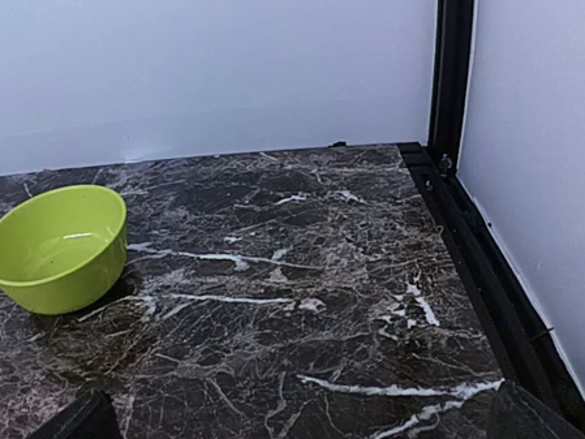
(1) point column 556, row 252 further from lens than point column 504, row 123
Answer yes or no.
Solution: no
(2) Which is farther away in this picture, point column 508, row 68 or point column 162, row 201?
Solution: point column 162, row 201
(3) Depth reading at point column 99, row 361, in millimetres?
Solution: 250mm
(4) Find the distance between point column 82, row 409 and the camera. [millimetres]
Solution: 84mm
